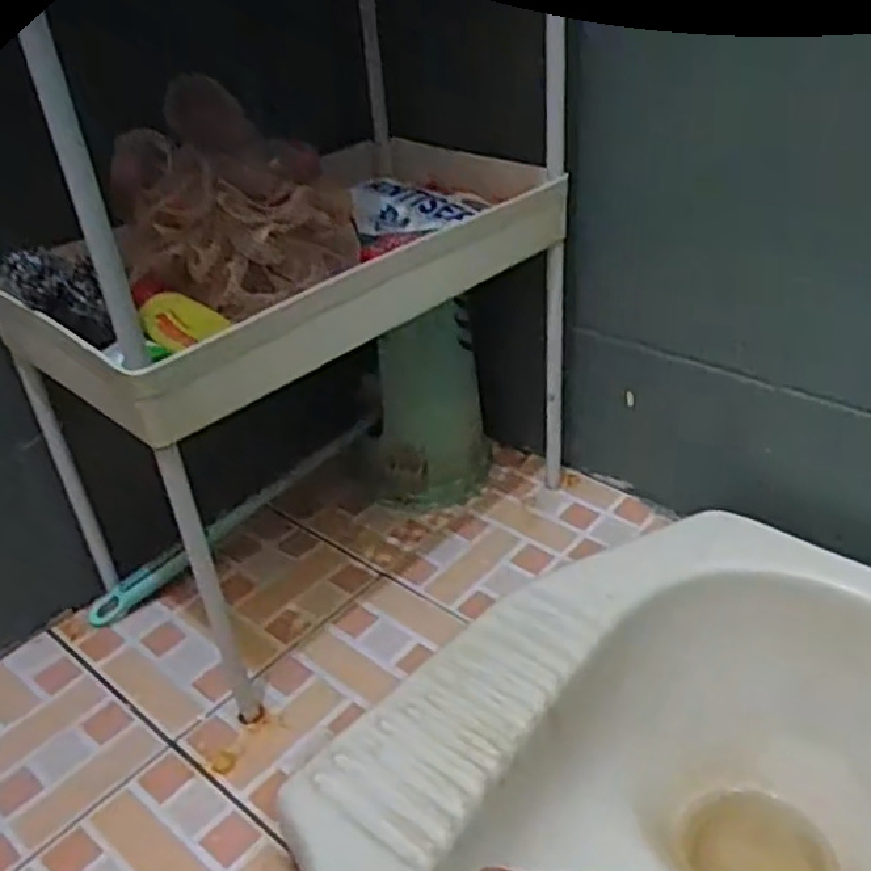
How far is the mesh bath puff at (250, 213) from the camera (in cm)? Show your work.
Endpoints: (113, 197), (350, 198)
Real span ≈ 15.7 cm
Span in pixels = √((350 - 113)² + (198 - 197)²) = 237 px
Focal length ≈ 880 px
Depth = focal length · real span / span in pixels = 880 · 15.7 / 237 = 58.3 cm
